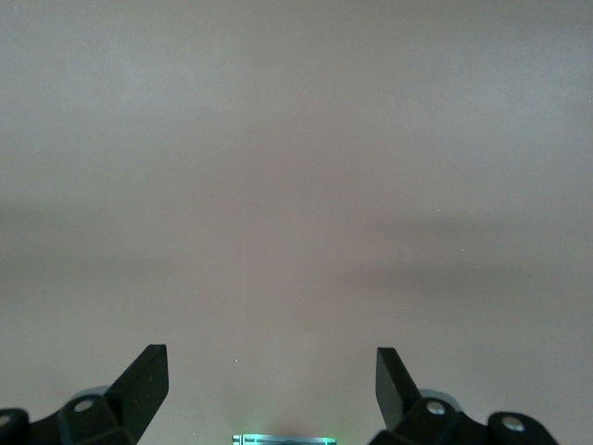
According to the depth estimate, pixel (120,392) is 115 mm from the camera.
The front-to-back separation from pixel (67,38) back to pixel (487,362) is 116 mm.
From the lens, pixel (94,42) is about 506 mm away.
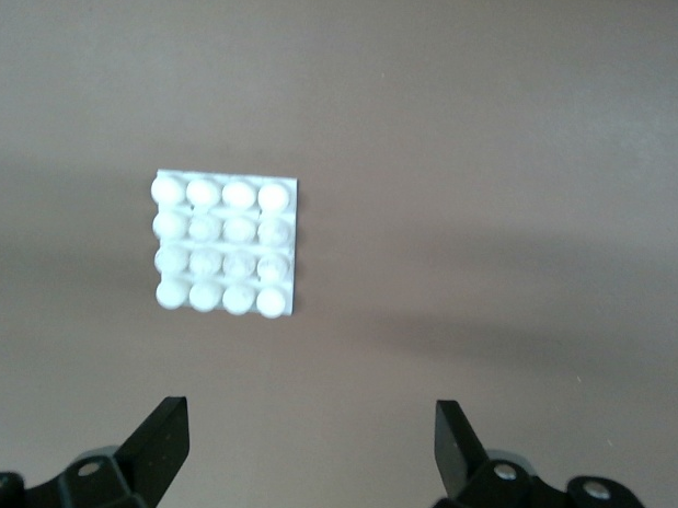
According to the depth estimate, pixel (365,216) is 382 mm from the camera.
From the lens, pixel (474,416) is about 419 mm away.
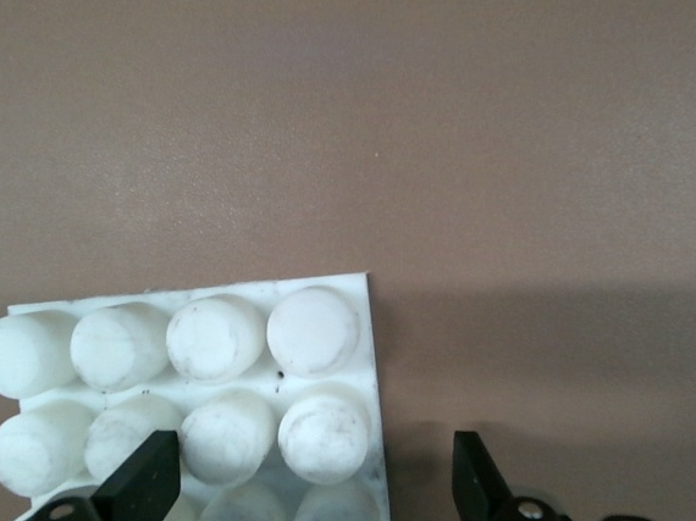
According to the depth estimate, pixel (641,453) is 149 mm from the camera.
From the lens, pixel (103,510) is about 110 mm away.
